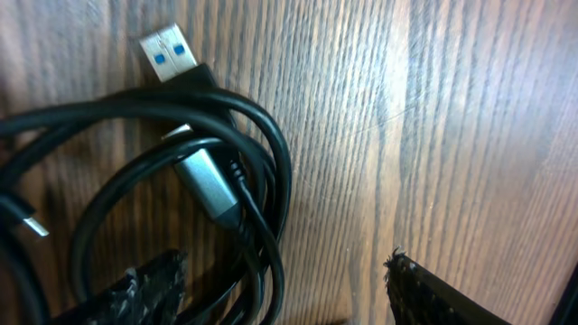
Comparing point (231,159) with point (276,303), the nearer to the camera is point (231,159).
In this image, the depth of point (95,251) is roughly 10 cm.
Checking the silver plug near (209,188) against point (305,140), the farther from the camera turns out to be point (305,140).
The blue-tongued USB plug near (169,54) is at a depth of 8 cm.
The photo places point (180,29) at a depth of 8 cm.
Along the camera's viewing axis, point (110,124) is 9 cm out.
